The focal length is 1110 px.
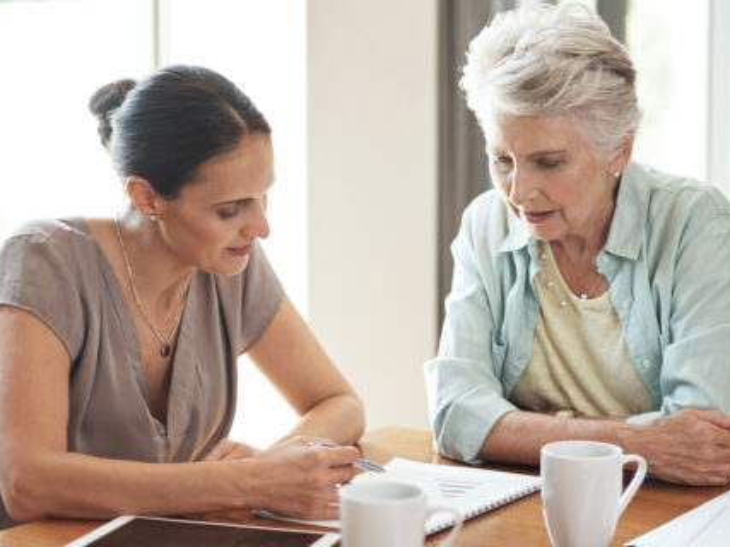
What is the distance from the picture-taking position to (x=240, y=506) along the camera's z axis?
1198 millimetres

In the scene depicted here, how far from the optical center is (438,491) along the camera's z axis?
1.26m

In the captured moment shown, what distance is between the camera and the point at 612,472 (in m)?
0.99

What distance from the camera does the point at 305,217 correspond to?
2680mm

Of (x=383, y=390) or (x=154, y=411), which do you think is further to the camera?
(x=383, y=390)

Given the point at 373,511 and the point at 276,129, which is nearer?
the point at 373,511

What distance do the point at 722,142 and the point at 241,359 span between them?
6.88 feet

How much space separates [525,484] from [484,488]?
0.05 m

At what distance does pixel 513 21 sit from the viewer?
1554 millimetres

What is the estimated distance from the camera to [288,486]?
1.18m

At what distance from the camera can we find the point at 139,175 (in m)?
1.45

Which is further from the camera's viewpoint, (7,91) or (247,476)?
(7,91)

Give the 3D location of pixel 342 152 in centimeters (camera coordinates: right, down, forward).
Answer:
(-5, -29, 264)

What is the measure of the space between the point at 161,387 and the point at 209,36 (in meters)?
1.48

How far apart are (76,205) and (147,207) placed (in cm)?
133

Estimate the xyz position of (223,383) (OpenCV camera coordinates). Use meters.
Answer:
(-0.21, 0.16, 1.64)

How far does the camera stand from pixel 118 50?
9.24 ft

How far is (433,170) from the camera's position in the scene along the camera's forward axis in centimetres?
256

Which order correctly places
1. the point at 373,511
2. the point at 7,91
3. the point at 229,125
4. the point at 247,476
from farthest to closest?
the point at 7,91
the point at 229,125
the point at 247,476
the point at 373,511

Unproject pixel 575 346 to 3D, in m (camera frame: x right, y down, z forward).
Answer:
(0.31, 0.11, 1.61)

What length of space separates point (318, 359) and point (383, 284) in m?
0.95

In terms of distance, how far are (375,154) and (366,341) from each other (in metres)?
0.45

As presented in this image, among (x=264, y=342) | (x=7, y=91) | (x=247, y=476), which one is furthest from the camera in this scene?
(x=7, y=91)
